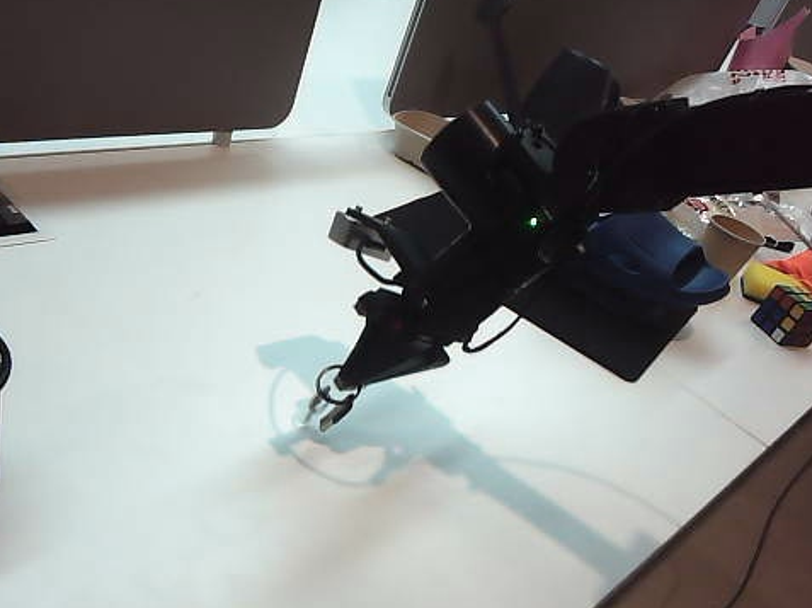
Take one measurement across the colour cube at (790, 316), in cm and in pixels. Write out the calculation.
Real span ≈ 7.1 cm
Edges: (773, 339), (808, 294)
Span in pixels = √((808 - 773)² + (339 - 294)²) = 57 px
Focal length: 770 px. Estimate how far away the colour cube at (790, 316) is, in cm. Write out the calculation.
Depth = focal length · real span / span in pixels = 770 · 7.1 / 57 = 95.9 cm
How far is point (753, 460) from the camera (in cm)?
77.4
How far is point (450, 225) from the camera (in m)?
1.014
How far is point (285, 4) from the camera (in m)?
0.914
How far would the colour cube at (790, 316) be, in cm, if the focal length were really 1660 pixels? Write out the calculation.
Depth = focal length · real span / span in pixels = 1660 · 7.1 / 57 = 206.8 cm
